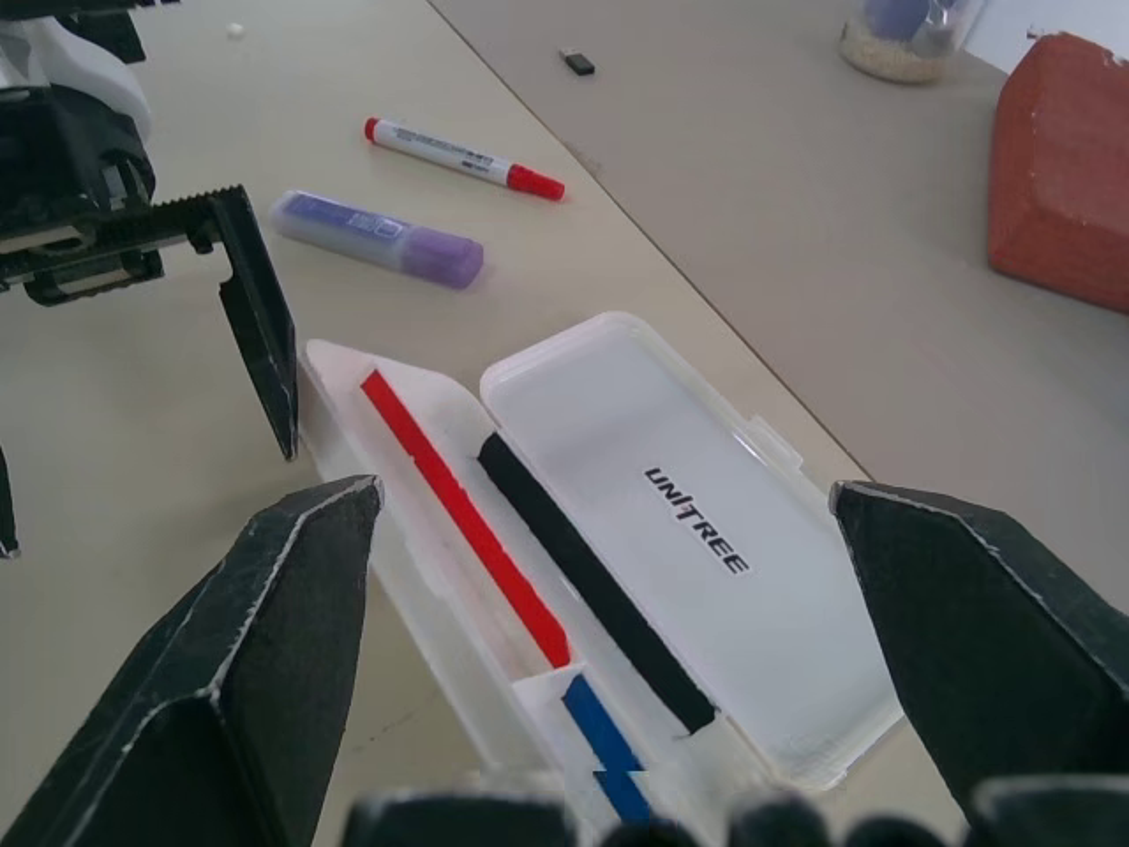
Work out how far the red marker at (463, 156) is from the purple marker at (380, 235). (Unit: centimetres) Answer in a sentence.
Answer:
The segment joining the red marker at (463, 156) and the purple marker at (380, 235) has a length of 9.1 centimetres.
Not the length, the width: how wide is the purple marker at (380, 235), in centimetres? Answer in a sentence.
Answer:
The breadth of the purple marker at (380, 235) is about 2.4 centimetres.
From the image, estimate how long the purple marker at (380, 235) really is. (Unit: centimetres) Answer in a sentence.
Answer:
The longest measurement of the purple marker at (380, 235) is around 10.9 centimetres.
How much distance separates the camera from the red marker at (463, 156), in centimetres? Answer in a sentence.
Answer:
Along the camera's viewing axis, the red marker at (463, 156) is 39.4 centimetres out.
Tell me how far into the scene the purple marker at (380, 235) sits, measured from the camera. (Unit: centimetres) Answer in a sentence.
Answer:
The distance from the camera to the purple marker at (380, 235) is 33.5 centimetres.
